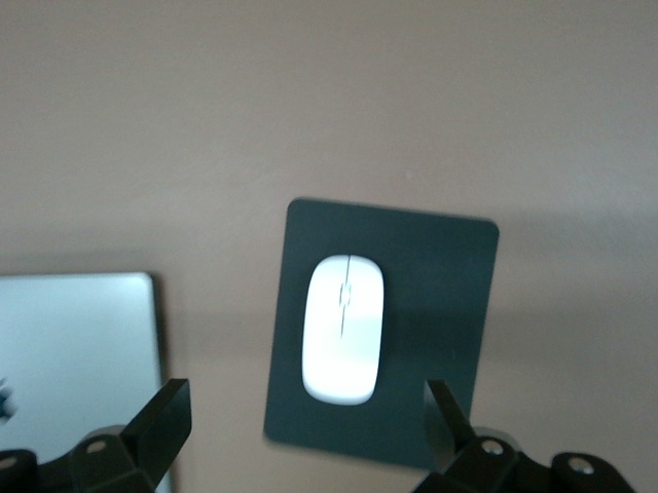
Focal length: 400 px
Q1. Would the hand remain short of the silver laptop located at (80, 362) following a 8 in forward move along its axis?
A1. No.

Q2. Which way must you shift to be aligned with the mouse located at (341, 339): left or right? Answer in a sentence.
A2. The lateral correction needed for the mouse located at (341, 339) is to the right.

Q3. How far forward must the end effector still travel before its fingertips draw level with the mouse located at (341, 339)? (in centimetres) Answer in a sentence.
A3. The approach depth from the fingertips to the mouse located at (341, 339) is about 13.2 cm.

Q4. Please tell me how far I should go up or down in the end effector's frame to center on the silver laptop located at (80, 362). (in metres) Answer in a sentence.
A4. The up/down move of the end effector in its own frame that lines it up with the silver laptop located at (80, 362) is 0.047 m down.

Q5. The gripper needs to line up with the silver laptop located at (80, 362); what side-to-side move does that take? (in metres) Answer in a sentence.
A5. Measured sideways from the fingers, the position of the silver laptop located at (80, 362) is 0.204 m left.

